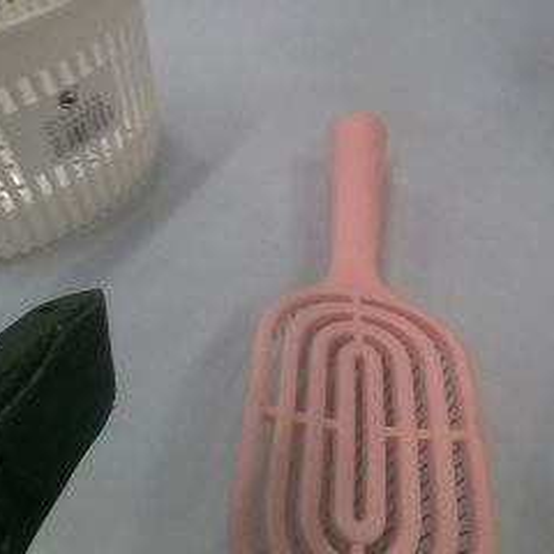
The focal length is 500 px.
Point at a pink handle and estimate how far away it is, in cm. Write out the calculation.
Location: (358, 132)
Edge pixels: (332, 200), (378, 201)
Size in the image = sqrt((378 - 332)**2 + (201 - 200)**2) = 46 px
Real size ~ 2.1 cm
Depth = focal length * real size / size in the image = 500 * 2.1 / 46 = 22.8 cm
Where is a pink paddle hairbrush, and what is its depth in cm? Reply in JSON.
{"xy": [361, 478], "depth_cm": 14.6}
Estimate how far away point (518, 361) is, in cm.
20.7
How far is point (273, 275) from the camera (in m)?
0.23
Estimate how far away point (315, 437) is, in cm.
14.6
